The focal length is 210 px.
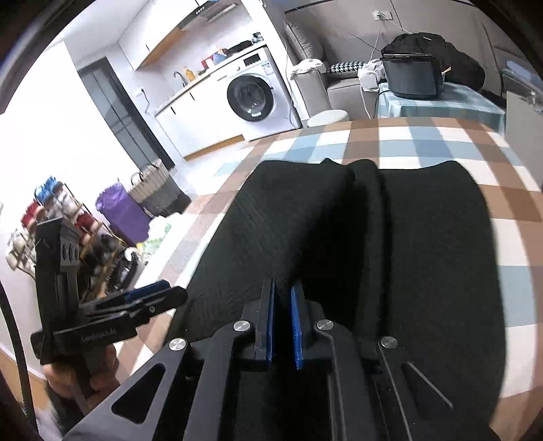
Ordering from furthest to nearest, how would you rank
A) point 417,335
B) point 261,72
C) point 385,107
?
point 261,72
point 385,107
point 417,335

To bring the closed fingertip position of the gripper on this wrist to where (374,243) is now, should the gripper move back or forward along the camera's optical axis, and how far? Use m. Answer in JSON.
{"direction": "forward", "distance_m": 0.046}

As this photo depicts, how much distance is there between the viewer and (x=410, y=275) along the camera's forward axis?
0.143m

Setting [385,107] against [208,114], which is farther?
[208,114]

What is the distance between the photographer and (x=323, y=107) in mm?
1504

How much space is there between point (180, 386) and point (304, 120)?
228.1 centimetres

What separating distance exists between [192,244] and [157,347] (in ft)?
0.635

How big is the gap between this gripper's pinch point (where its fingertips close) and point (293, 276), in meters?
0.012

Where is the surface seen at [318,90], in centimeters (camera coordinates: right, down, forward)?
(34.1, -118.6, 139.2)

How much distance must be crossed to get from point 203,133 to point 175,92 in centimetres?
109.9

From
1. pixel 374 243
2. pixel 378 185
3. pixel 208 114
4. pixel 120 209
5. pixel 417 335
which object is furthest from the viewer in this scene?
pixel 208 114

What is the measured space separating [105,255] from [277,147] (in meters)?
1.382

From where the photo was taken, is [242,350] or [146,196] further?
[146,196]

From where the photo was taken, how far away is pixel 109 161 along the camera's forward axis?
4.751ft

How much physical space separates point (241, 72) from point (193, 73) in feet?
3.891

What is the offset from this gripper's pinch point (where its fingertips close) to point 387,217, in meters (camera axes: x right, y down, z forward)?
(0.114, -0.052, 0.065)

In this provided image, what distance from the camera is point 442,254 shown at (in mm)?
137

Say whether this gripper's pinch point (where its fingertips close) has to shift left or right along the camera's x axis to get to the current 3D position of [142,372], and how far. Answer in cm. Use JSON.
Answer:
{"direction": "left", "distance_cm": 5.2}

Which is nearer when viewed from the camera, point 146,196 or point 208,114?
point 146,196

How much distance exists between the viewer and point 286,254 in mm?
144

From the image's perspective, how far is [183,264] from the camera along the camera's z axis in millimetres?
325

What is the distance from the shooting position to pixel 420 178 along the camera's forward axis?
203mm

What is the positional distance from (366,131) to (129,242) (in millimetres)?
1685

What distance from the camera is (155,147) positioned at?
2.522 m

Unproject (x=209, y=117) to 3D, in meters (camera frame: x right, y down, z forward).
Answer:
(-0.908, -1.526, 2.311)

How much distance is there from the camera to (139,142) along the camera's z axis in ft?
7.430

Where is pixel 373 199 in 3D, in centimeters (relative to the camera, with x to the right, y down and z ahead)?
(10.5, -3.6, 20.5)
